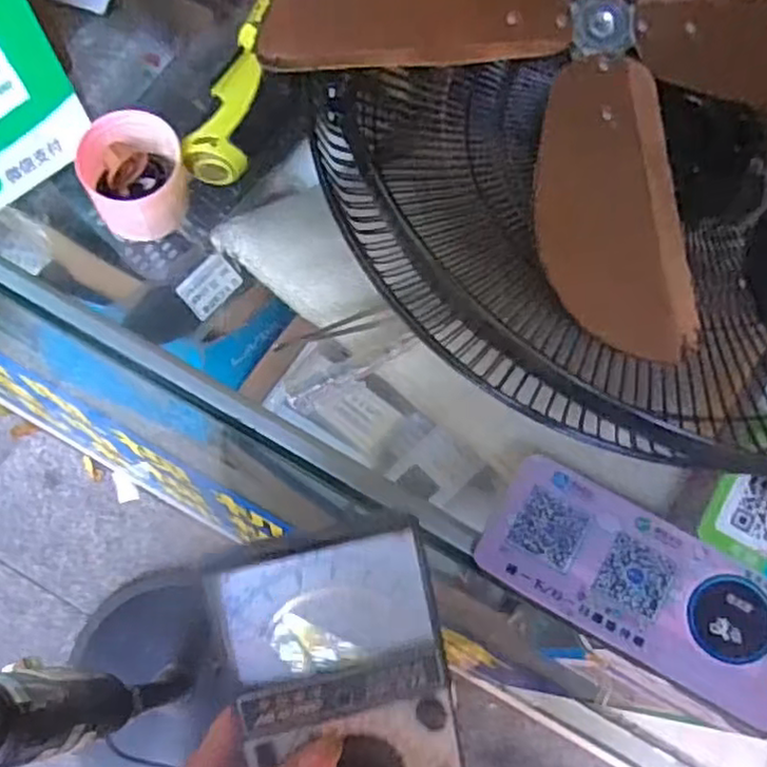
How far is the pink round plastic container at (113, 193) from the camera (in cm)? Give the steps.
Endpoints: (130, 109), (130, 242)
Actual size ≈ 8.9 cm
Size in pixels = 242 − 109 = 133 px
Focal length ≈ 720 px
Depth = focal length × actual size / size in pixels = 720 × 8.9 / 133 = 48.2 cm
